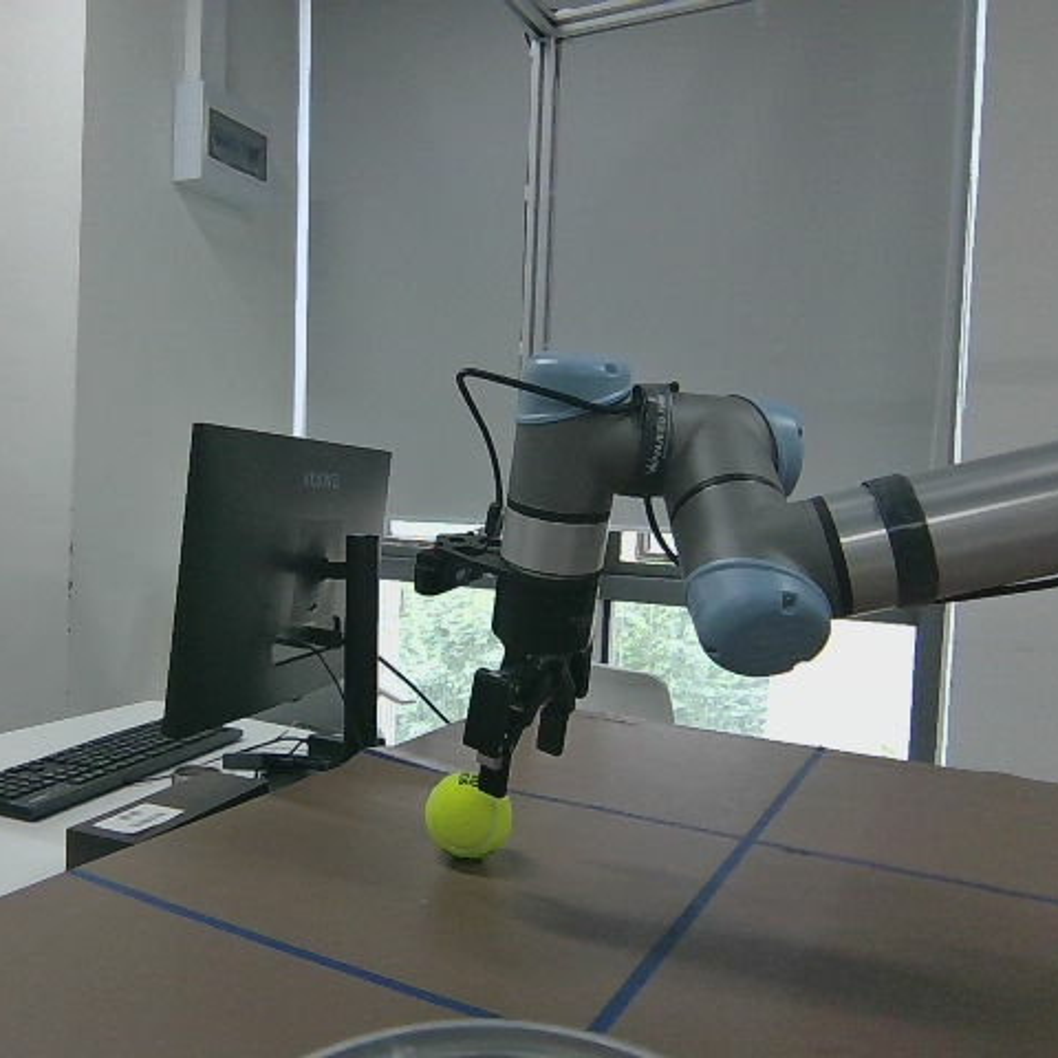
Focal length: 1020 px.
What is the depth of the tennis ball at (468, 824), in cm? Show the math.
True size ≈ 6.3 cm
Edges: (468, 774), (468, 858)
Size in the image = 858 − 774 = 84 px
Depth = focal length × true size / size in the image = 1020 × 6.3 / 84 = 76.5 cm
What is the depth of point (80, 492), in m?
2.330
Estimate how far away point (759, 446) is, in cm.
65.7
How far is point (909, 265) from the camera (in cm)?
227.7
